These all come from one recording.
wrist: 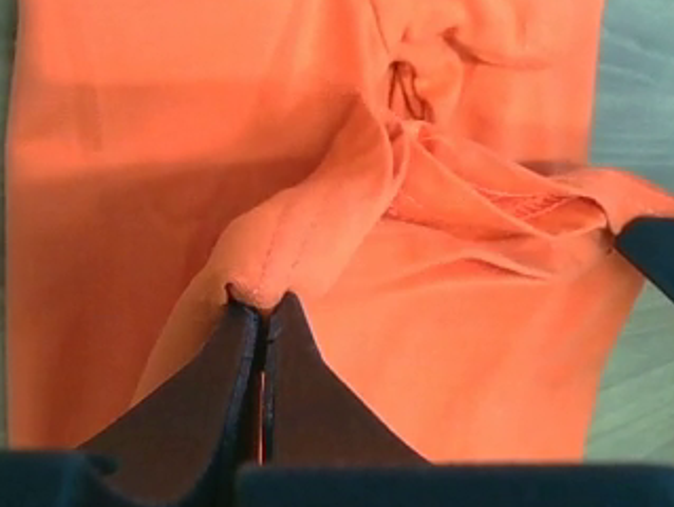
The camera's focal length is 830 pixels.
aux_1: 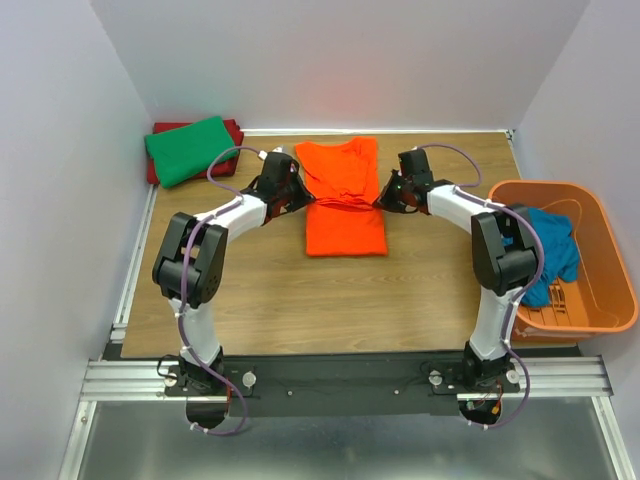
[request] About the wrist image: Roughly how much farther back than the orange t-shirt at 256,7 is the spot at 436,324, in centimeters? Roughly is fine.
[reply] 4 centimeters
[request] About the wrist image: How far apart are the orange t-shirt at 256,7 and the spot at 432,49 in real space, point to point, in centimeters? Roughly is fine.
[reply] 7 centimeters
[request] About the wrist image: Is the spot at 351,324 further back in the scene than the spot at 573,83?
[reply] no
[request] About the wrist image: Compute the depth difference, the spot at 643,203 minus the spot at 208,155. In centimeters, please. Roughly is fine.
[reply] 6 centimeters
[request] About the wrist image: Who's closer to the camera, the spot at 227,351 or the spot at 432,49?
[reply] the spot at 227,351
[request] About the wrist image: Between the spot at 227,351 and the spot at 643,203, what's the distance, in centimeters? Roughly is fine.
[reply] 20 centimeters
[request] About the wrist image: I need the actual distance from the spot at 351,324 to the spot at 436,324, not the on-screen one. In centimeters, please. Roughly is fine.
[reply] 3 centimeters
